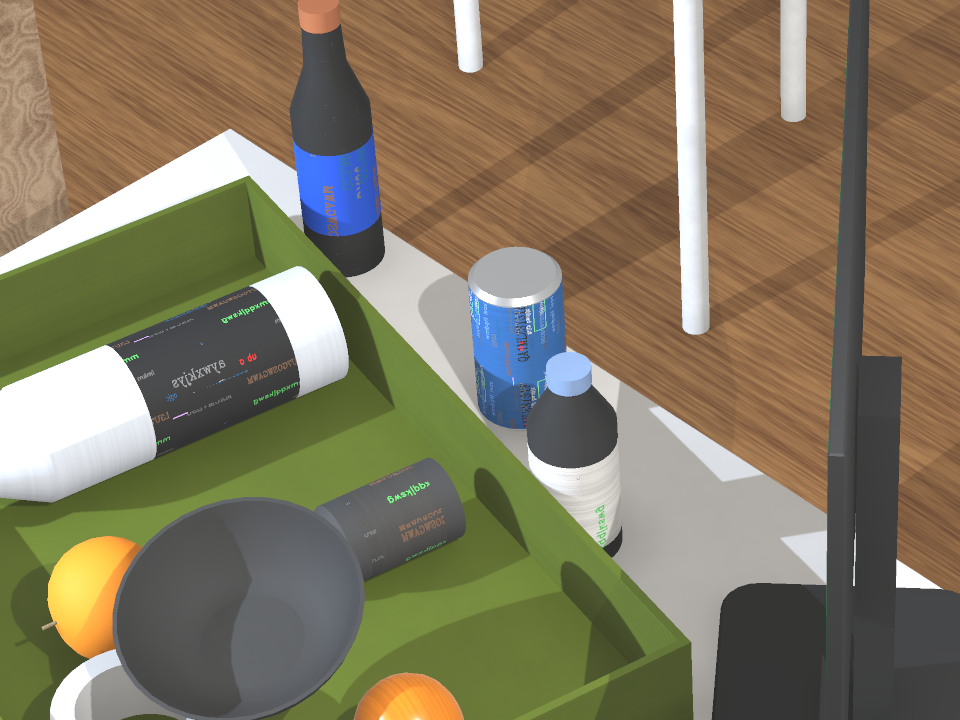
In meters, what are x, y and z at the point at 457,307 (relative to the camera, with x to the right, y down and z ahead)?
(-0.017, -0.039, 2.499)

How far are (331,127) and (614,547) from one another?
1.299ft

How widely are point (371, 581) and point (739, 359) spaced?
1.17 meters

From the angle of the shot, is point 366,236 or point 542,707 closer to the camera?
point 542,707

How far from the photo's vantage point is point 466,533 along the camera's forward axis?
2305 mm

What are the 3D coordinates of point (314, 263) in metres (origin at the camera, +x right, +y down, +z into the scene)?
(-0.121, -0.071, 2.444)

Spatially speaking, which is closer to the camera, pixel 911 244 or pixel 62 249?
pixel 62 249

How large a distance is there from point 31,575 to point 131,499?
0.10 metres

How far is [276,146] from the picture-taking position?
3.72 m

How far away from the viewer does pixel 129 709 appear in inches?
86.10

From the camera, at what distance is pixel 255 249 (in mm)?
2550

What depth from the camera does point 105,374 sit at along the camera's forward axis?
91.53 inches

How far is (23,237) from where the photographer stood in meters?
3.00

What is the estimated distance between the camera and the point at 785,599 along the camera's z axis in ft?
7.31

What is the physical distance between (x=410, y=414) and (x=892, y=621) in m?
0.46

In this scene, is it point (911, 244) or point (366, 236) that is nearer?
point (366, 236)

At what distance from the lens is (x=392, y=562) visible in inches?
88.83
